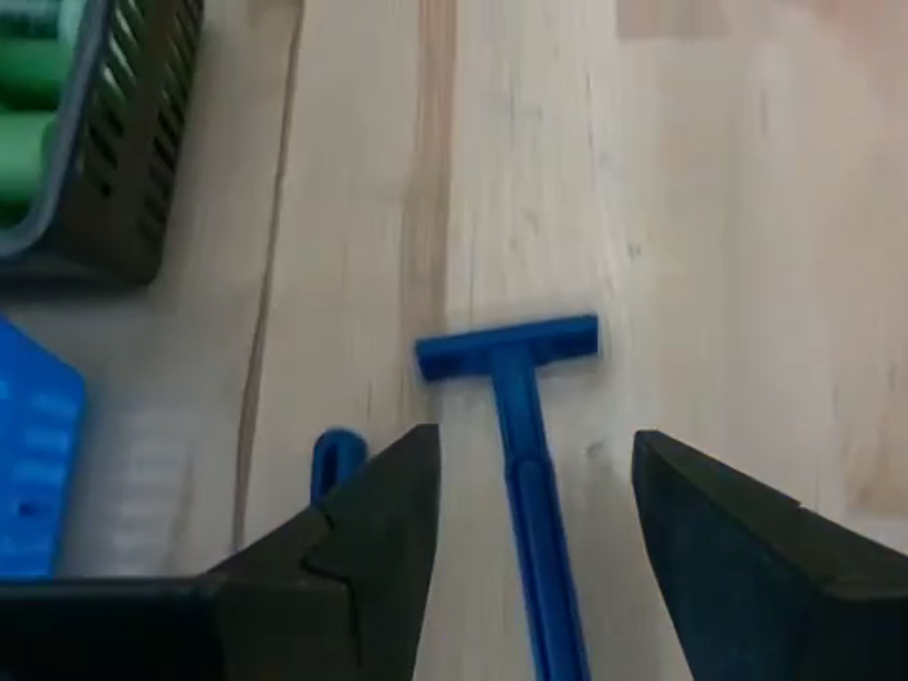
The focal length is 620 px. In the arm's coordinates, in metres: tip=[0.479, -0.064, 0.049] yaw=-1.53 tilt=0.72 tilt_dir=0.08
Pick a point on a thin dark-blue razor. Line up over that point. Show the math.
Thin dark-blue razor: pixel (524, 475)
Spot straight below the gripper: (534, 472)
Gap right in the picture: about -0.002 m
Gap up in the picture: about -0.001 m
Picture right, in the arm's axes = (cos(yaw), sin(yaw)) = (cos(-1.53), sin(-1.53)) = (0.041, -0.999)
Picture up, in the arm's axes = (-sin(yaw), cos(yaw)) = (0.999, 0.041)
Move = gap right * picture right + gap up * picture up = -0.002 * (0.041, -0.999) + (-0.001) * (0.999, 0.041) = (-0.001, 0.002) m
Goal = tip + move = (0.479, -0.064) + (-0.001, 0.002) = (0.478, -0.062) m
Length of the move = sqrt((-0.001)^2 + 0.002^2) = 0.002 m
Lined up to begin with (within 0.02 m)? 0.002 < 0.02, so yes
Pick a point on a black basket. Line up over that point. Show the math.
Black basket: pixel (139, 133)
Spot straight below the gripper: (534, 472)
Gap right in the picture: about -0.086 m
Gap up in the picture: about 0.072 m
Picture right, in the arm's axes = (cos(yaw), sin(yaw)) = (cos(-1.53), sin(-1.53)) = (0.041, -0.999)
Picture up, in the arm's axes = (-sin(yaw), cos(yaw)) = (0.999, 0.041)
Move = gap right * picture right + gap up * picture up = -0.086 * (0.041, -0.999) + 0.072 * (0.999, 0.041) = (0.068, 0.089) m
Goal = tip + move = (0.479, -0.064) + (0.068, 0.089) = (0.547, 0.025) m
Length of the move = sqrt(0.068^2 + 0.089^2) = 0.112 m
Lined up to begin with (within 0.02 m)? 0.112 >= 0.02, so no
